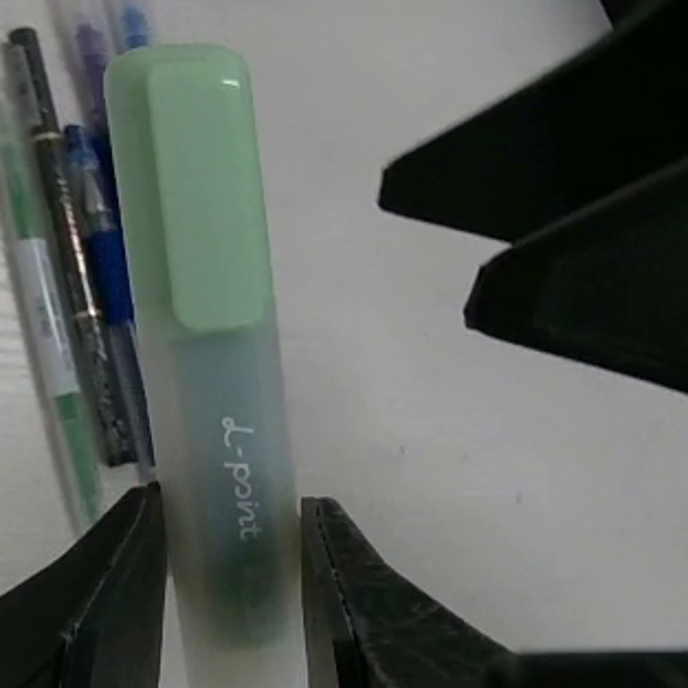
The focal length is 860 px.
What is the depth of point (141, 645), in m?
0.113
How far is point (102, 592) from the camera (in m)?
0.098
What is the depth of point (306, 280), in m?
0.324
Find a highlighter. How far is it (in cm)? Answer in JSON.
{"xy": [198, 319], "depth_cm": 13.4}
